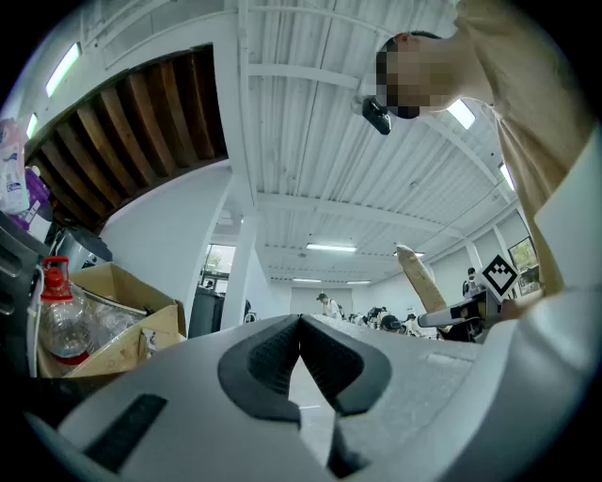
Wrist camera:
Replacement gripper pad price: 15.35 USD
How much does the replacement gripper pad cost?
15.35 USD

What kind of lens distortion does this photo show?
Fisheye, with dark corners

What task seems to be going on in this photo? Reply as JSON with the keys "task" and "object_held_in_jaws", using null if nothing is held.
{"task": "a person seems to be operating or demonstrating with hand-held grippers", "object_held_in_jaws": null}

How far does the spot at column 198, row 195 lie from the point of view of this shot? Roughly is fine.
Looks like 1.4 meters.

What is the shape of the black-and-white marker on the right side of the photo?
It is a square, tilted so it looks like a diamond.

